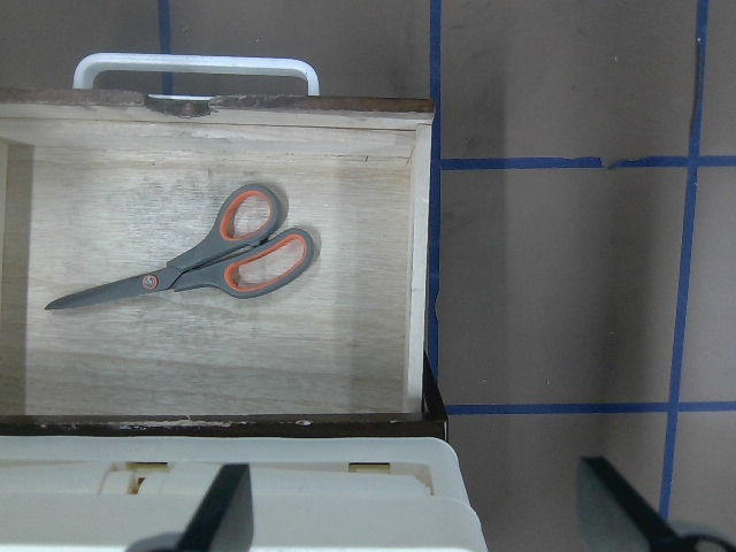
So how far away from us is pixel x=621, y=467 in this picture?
Approx. 527 millimetres
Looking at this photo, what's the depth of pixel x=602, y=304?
Approx. 502 millimetres
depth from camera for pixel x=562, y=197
Approx. 487 millimetres
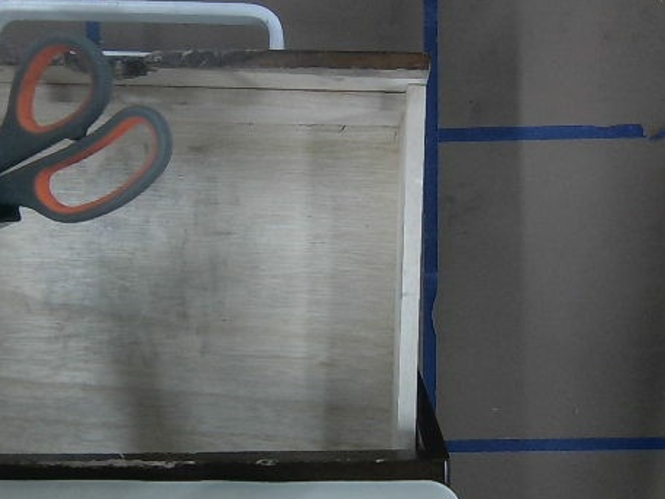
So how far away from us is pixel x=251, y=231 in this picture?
Approx. 388 millimetres
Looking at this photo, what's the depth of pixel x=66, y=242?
Approx. 390 millimetres
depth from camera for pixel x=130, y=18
Approx. 365 millimetres
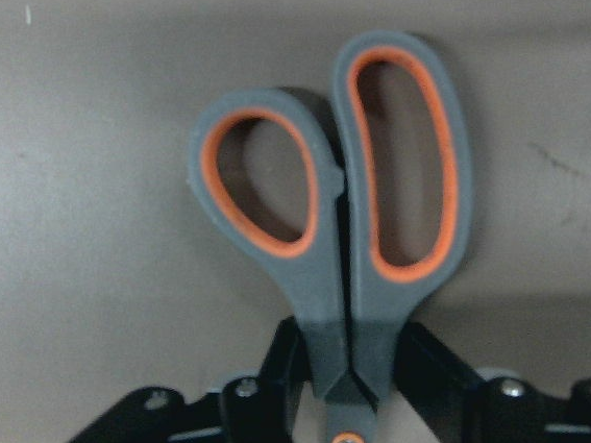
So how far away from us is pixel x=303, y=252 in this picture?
Approx. 132 millimetres
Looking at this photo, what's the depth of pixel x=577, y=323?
Approx. 135 millimetres
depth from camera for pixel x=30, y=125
Approx. 148 millimetres
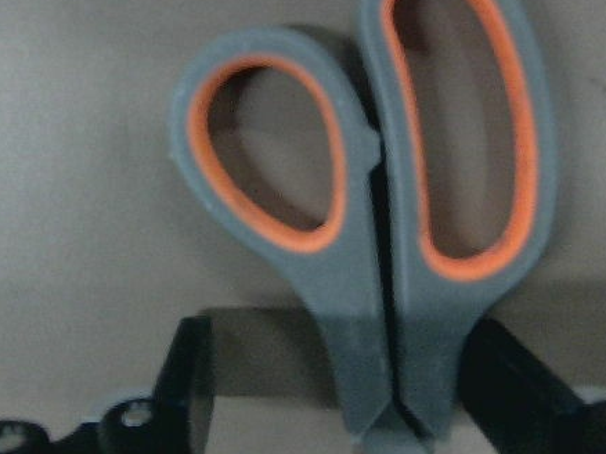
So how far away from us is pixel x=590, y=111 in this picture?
Approx. 133 millimetres
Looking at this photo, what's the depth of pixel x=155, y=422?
Approx. 110 millimetres
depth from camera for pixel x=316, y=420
Approx. 153 millimetres
